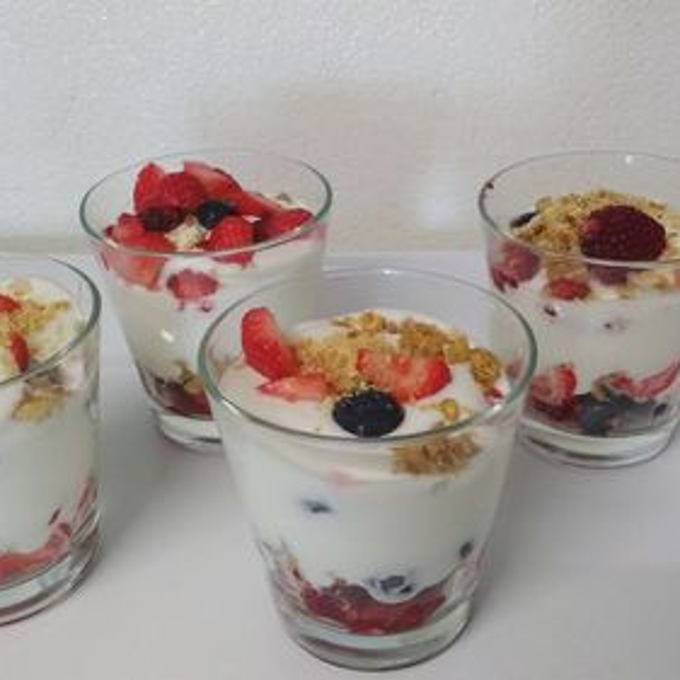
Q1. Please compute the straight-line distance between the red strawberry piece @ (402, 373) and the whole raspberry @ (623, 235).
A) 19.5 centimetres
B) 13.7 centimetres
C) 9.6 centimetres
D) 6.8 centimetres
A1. C)

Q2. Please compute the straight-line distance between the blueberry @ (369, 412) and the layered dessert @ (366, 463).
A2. 2.0 centimetres

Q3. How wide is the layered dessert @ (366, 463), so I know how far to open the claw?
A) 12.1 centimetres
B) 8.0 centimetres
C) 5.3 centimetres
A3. B)

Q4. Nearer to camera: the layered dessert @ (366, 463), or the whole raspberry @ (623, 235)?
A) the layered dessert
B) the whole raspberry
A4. A)

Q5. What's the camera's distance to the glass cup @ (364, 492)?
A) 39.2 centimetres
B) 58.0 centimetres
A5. A)

